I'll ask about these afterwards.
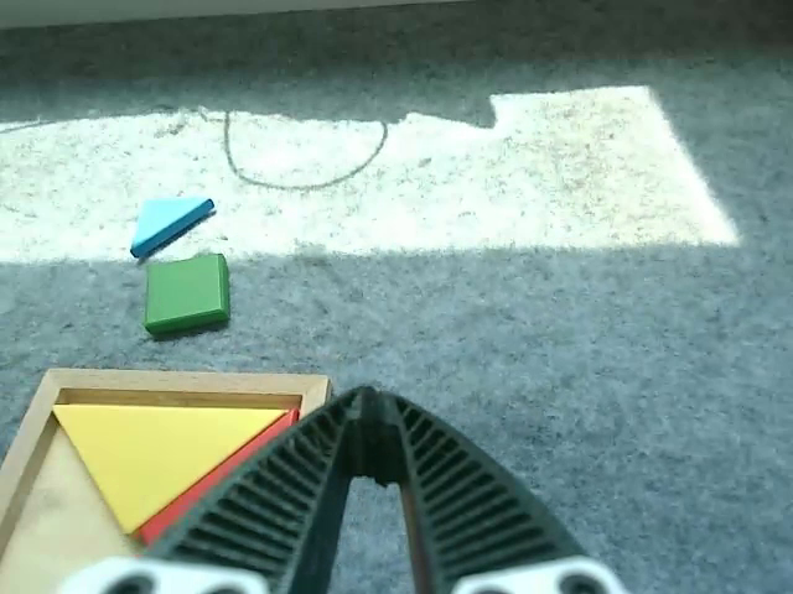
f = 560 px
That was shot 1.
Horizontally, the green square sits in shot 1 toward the left.
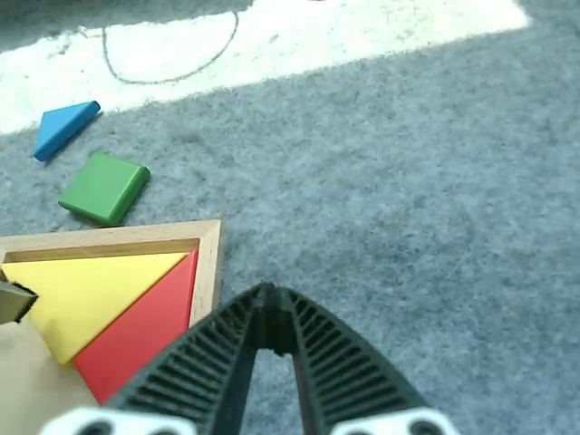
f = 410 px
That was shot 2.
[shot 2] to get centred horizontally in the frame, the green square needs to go right.
